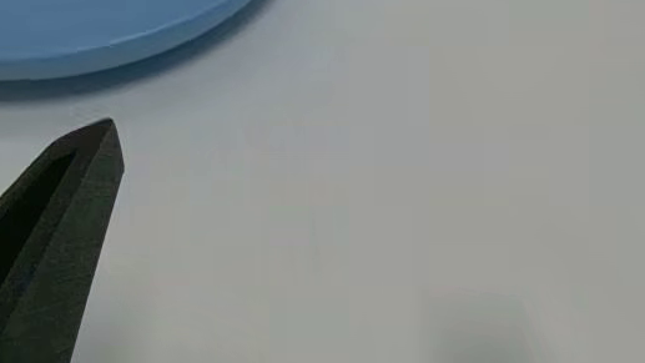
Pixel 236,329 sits 8.2 inches from the camera.
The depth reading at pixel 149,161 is 9.7 inches.
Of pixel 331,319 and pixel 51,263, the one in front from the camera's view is pixel 51,263.
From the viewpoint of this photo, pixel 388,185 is 9.6 inches away.
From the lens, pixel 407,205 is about 9.4 inches away.
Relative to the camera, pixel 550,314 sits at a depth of 8.5 inches.
